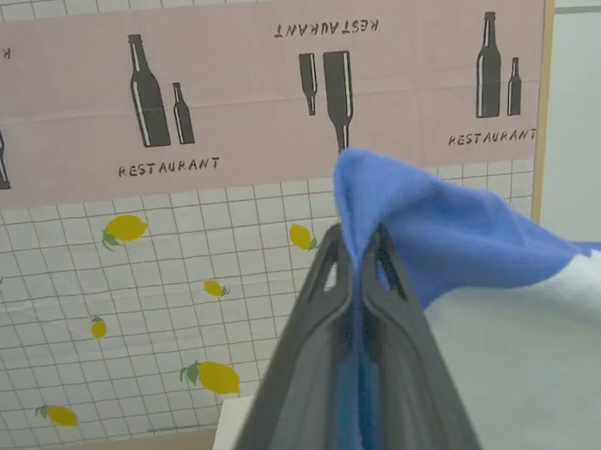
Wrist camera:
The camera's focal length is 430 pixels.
**Question:** Give the depth of the spot at 309,226 relative to the camera. (Unit: meters) Number only.
**Answer:** 0.793

**Question:** Distance from camera to the spot at 134,58: does it exceed 2 meters? Write 1 for yes and 0 for no.
**Answer:** 0

**Question:** I'd like the distance from the camera to the spot at 305,237. (Unit: meters) Number only.
**Answer:** 0.801

**Question:** the depth at the spot at 112,335 in meters? Number only.
**Answer:** 0.861

